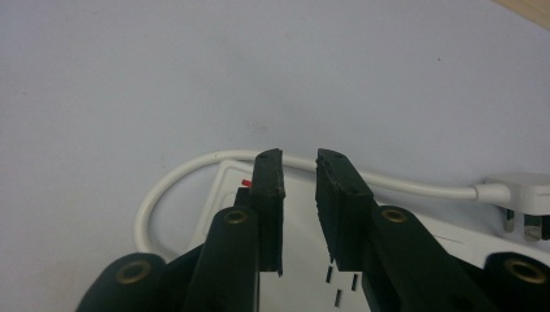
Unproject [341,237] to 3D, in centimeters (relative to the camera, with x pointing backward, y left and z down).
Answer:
(-7.6, -1.8, 2.2)

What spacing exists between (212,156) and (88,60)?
0.411 feet

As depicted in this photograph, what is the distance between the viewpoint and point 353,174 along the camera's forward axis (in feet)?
0.276

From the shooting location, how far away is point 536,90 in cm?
20.7

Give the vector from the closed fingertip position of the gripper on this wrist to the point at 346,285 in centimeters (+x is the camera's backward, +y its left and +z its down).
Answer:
(-2.4, -2.6, 5.7)

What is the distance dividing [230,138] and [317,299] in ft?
0.356

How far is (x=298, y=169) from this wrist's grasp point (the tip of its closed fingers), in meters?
0.070

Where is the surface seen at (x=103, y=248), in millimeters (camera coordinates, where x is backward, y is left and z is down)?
(-162, 99, 54)

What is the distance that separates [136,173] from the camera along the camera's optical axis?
0.584 ft

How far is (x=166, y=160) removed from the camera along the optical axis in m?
0.181

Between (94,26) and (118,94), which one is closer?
(118,94)

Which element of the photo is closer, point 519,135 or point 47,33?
point 519,135

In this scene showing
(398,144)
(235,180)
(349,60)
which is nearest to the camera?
(235,180)

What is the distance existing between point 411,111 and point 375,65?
0.044 meters

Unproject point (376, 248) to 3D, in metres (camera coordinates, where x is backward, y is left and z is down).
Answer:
(-0.065, -0.024, 0.022)

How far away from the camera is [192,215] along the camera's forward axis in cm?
16.8

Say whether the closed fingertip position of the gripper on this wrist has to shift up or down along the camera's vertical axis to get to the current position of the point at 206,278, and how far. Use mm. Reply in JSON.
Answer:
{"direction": "down", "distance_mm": 17}

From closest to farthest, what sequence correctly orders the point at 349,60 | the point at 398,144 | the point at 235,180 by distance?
1. the point at 235,180
2. the point at 398,144
3. the point at 349,60

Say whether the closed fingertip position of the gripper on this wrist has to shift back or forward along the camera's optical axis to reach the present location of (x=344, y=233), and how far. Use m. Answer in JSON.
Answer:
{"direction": "back", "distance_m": 0.037}

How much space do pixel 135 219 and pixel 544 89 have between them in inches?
11.61

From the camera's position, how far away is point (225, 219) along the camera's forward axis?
0.072 m

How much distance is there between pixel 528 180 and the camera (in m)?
0.161

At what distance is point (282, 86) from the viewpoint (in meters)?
0.203

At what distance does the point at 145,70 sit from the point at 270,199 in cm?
17.6

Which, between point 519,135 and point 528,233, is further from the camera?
point 519,135

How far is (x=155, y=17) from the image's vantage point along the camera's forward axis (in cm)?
22.3

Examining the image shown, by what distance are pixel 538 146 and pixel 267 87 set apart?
0.625 feet
